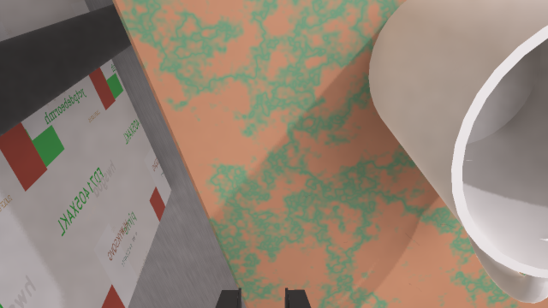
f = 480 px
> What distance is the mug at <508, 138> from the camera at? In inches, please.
That's 9in.
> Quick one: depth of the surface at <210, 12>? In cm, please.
Looks like 22cm.
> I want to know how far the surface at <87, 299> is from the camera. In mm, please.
Approximately 689mm.
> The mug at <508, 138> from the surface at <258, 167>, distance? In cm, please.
Straight line: 12cm.
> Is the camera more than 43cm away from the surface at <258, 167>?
No
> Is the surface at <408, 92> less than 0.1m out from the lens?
No
